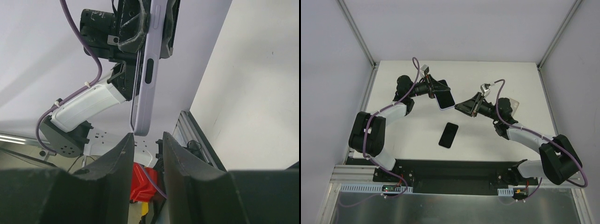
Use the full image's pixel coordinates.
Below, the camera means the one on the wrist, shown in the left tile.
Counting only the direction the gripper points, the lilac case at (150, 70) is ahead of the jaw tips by 39 millimeters.
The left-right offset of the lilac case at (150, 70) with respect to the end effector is 2 millimeters right.
